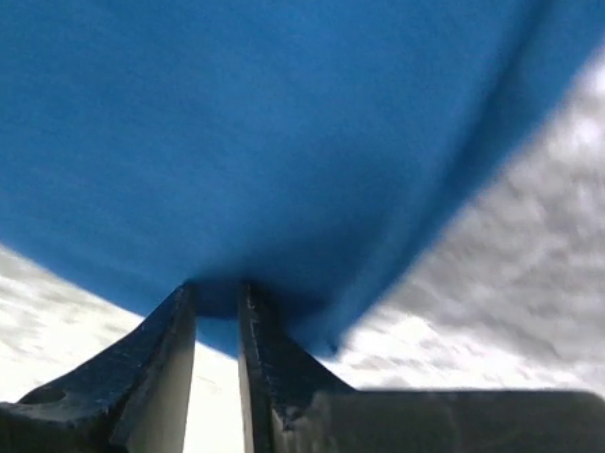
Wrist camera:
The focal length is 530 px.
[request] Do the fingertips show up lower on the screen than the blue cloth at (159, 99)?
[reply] Yes.
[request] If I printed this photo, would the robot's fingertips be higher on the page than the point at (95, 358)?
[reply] Yes.
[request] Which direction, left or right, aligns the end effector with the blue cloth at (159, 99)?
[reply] Compared with the jaws, the blue cloth at (159, 99) is off to the left.
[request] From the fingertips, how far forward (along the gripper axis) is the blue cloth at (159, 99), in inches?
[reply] The blue cloth at (159, 99) lies ahead of the gripper tips, along the gripper axis, by 1.3 inches.
